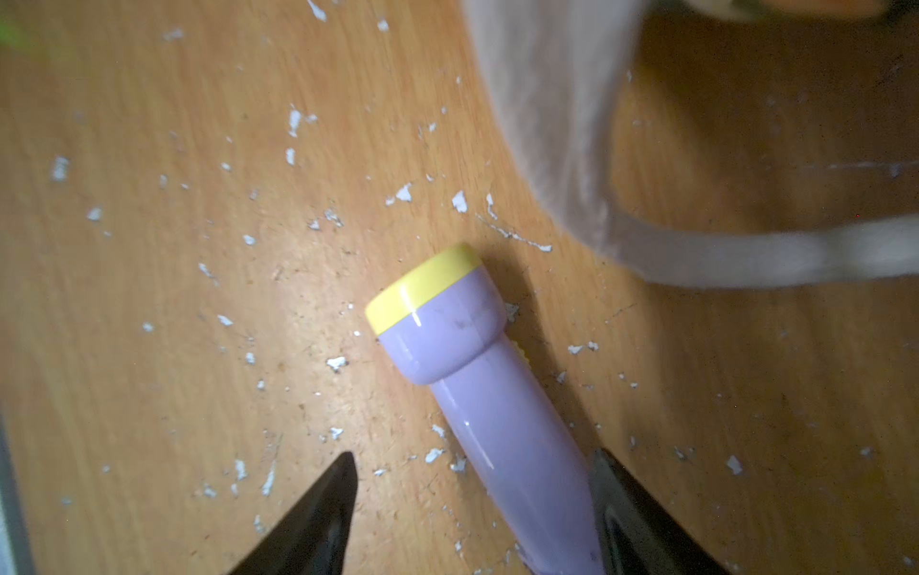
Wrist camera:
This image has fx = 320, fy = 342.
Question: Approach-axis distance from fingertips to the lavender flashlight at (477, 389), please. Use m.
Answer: 0.019 metres forward.

